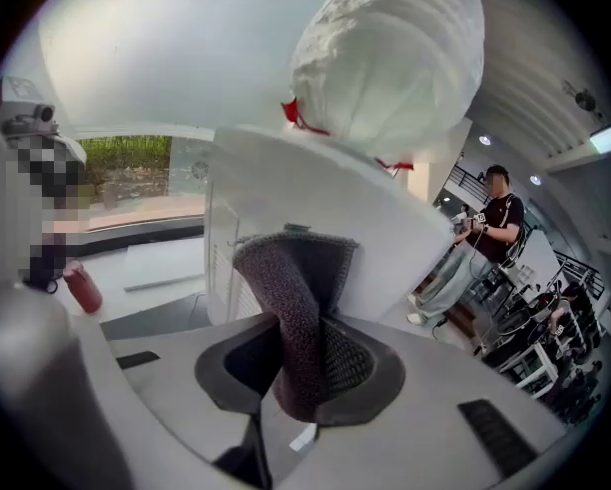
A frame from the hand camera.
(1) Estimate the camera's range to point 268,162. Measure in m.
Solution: 0.124 metres
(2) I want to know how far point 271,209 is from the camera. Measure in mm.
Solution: 129 millimetres
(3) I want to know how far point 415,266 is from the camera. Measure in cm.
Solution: 7.3 centimetres
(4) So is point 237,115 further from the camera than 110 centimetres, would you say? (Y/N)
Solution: N
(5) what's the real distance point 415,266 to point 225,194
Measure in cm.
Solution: 19.2 centimetres
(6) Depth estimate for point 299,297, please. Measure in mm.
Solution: 90 millimetres
